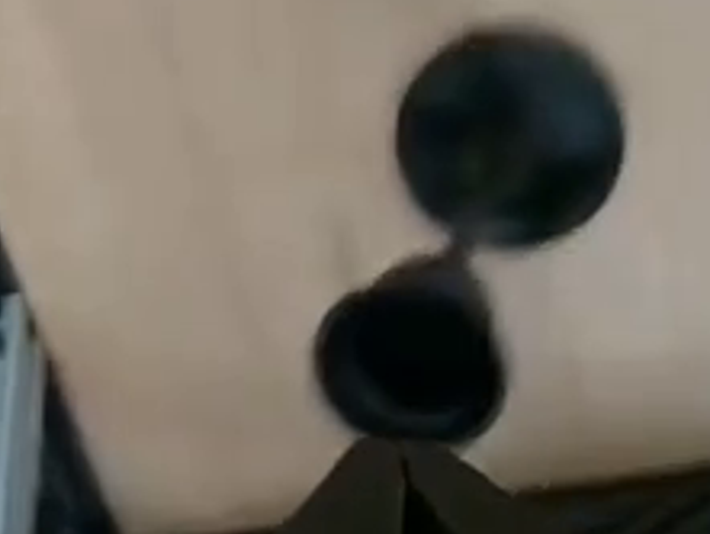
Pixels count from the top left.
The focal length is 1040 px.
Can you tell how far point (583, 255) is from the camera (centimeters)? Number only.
33.9
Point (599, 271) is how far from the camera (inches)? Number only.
13.4
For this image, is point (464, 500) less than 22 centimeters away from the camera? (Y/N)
Y
